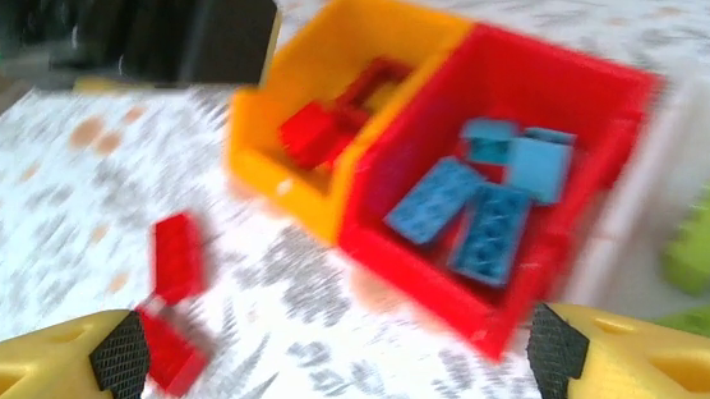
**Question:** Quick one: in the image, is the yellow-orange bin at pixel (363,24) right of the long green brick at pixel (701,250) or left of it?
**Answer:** left

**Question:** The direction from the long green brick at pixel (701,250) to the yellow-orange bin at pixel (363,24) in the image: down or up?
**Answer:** up

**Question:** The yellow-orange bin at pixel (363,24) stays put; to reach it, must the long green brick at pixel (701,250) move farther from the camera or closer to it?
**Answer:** farther

